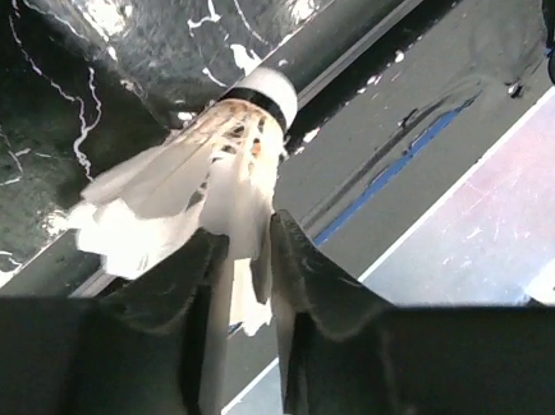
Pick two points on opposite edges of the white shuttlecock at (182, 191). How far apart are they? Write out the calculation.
Actual span: about 5.3 cm
Edge pixels: (93, 180), (271, 203)
Apparent span = sqrt((271 - 93)^2 + (203 - 180)^2) = 179 px
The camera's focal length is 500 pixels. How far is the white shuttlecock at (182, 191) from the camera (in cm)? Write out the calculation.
Distance = focal length * actual span / apparent span = 500 * 5.3 / 179 = 14.8 cm
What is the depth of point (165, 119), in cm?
15.4
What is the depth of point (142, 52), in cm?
13.8
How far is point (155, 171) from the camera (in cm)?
14.1
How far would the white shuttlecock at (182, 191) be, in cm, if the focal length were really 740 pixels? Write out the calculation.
Distance = focal length * actual span / apparent span = 740 * 5.3 / 179 = 21.9 cm
